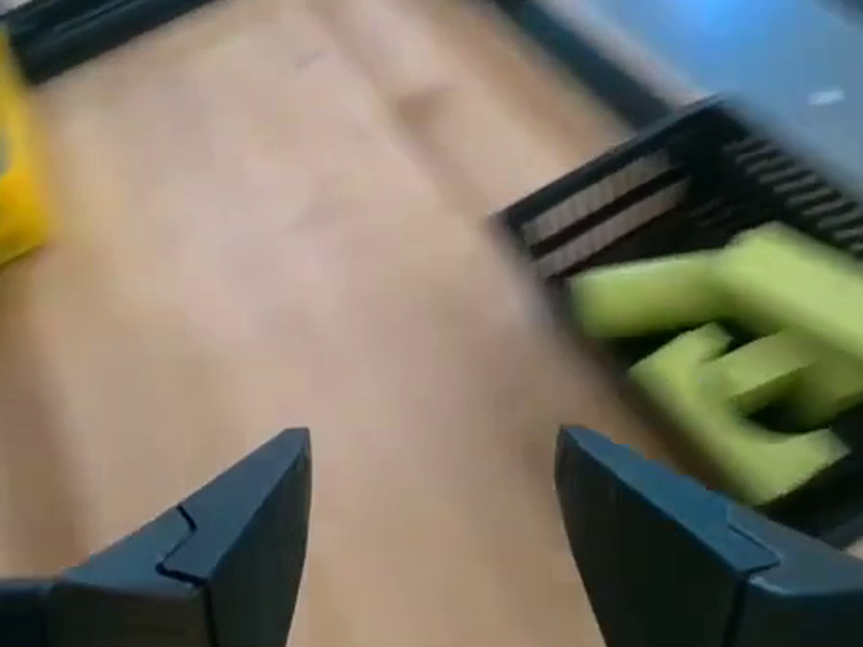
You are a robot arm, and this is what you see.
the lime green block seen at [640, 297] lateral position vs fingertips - Right: 9.0 cm.
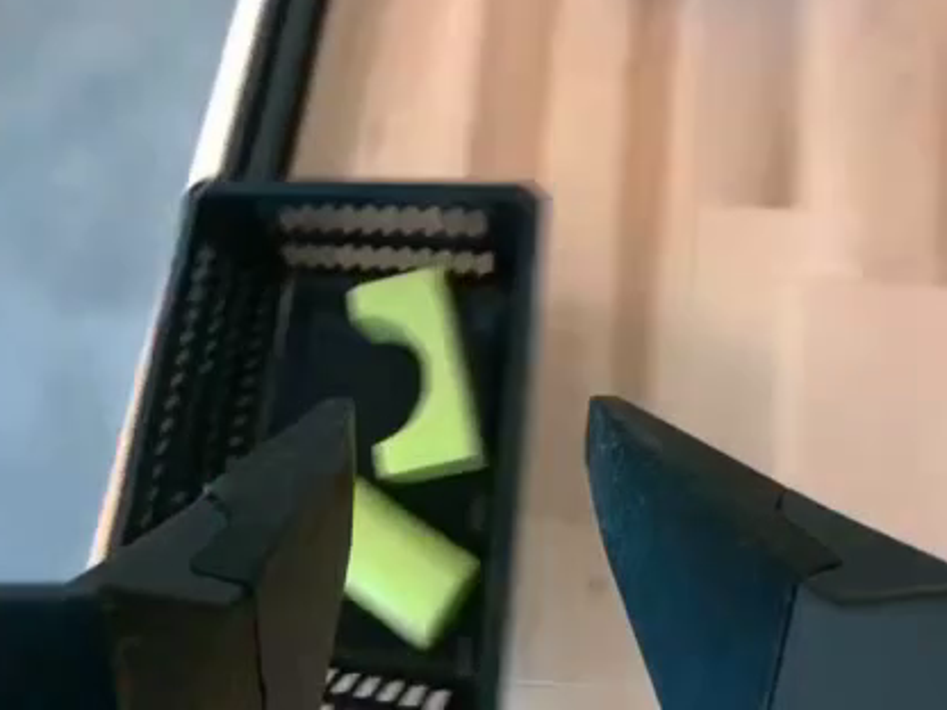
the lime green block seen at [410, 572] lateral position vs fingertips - Left: 1.1 cm.
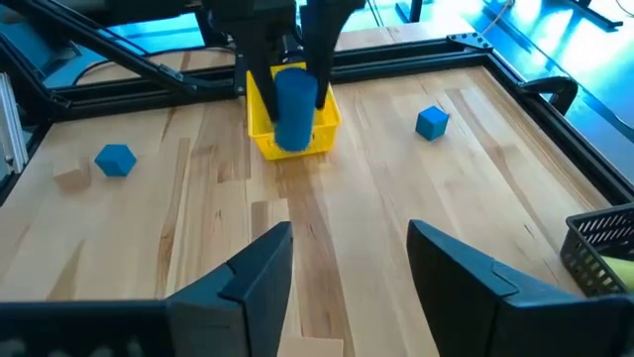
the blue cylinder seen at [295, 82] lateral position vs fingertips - Left: 3.1 cm.
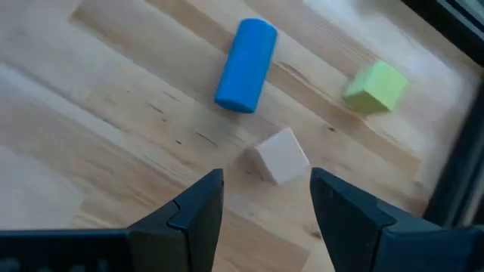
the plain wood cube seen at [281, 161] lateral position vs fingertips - Right: 1.2 cm.
